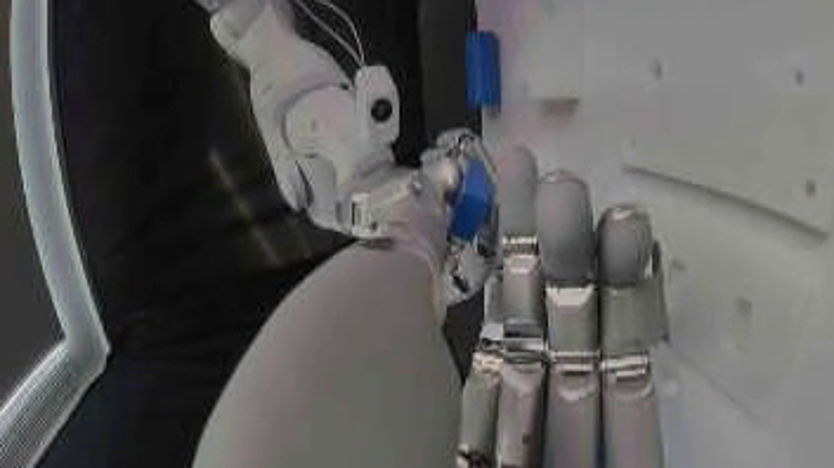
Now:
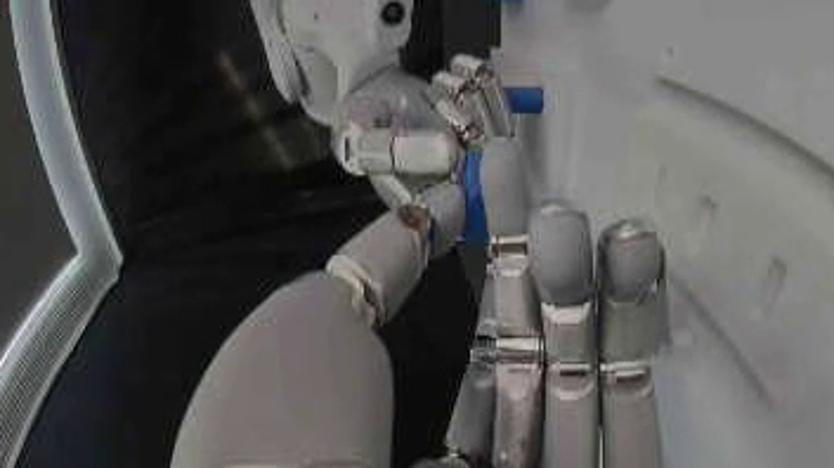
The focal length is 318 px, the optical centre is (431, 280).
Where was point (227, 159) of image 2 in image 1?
[217, 258]
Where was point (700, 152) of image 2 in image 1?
[665, 224]
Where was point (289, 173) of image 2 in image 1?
[276, 271]
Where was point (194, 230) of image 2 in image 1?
[182, 327]
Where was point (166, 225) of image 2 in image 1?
[154, 320]
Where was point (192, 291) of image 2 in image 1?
[180, 389]
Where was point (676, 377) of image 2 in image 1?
[667, 422]
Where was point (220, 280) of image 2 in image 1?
[209, 378]
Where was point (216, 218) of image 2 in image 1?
[204, 316]
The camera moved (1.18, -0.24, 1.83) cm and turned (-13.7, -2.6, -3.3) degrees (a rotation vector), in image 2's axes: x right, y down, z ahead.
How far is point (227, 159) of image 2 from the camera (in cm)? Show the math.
Match in image 1: (217, 258)
Lens distortion: too large to triangulate
Depth by eye ≈ 130.5 cm
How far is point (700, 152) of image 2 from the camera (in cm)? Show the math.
Match in image 1: (665, 224)
Lens distortion: too large to triangulate
Depth by eye ≈ 10.5 cm
